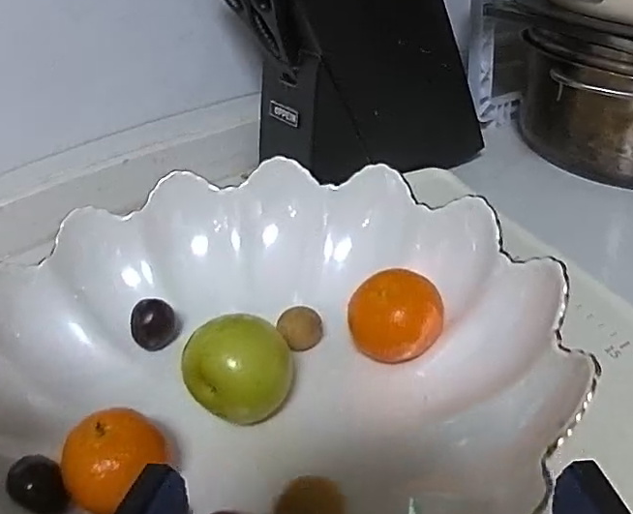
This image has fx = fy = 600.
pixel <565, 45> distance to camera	0.431 metres
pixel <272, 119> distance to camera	0.446 metres
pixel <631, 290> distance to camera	0.336 metres
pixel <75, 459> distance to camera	0.215 metres
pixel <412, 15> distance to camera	0.392 metres
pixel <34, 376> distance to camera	0.279 metres
